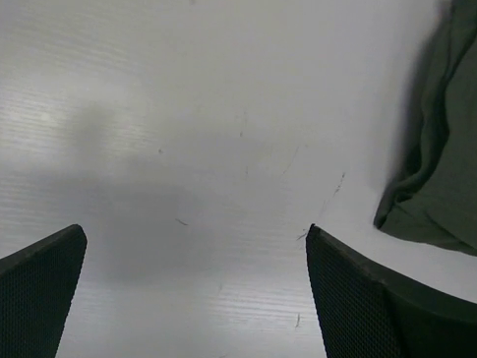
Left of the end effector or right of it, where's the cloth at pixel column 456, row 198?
right
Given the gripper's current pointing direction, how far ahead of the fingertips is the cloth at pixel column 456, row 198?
125 mm
